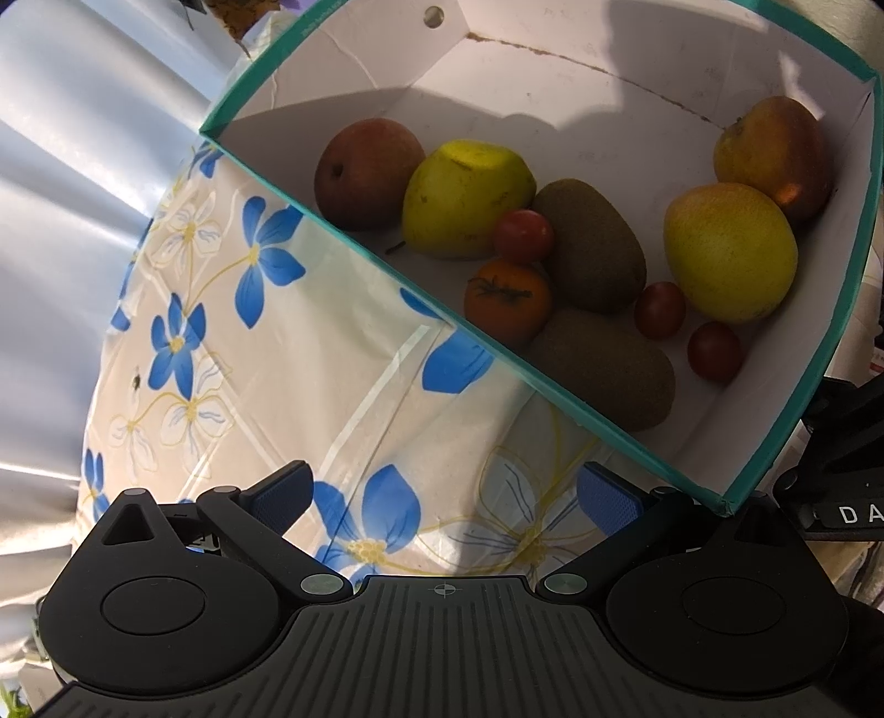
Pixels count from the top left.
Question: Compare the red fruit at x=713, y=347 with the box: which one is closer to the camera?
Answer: the red fruit

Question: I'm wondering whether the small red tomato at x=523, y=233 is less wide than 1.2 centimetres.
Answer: no

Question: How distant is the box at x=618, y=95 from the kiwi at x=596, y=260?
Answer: 14.7 centimetres

